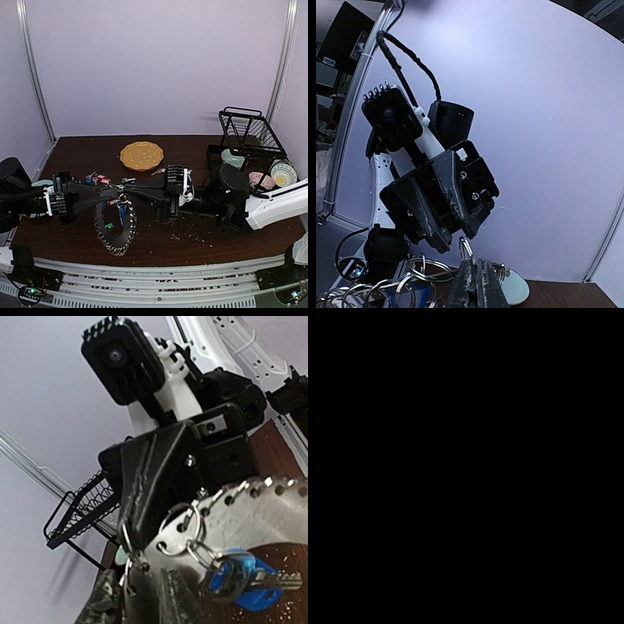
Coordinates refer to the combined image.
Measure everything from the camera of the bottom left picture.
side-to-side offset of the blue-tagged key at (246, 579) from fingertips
right: 4.3cm
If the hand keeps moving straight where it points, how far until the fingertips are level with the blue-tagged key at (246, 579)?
0.7cm
